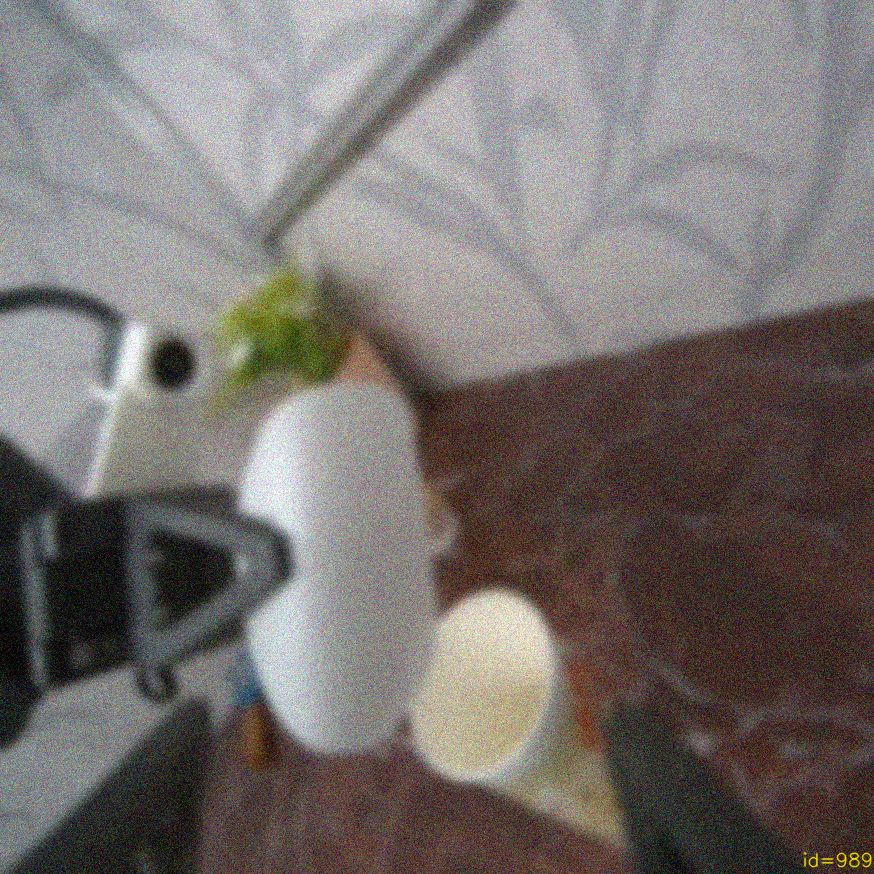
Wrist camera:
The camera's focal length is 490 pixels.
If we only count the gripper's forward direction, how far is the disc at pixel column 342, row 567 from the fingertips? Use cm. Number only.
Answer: 6.7
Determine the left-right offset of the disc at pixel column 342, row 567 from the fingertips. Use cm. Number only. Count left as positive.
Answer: +2.2
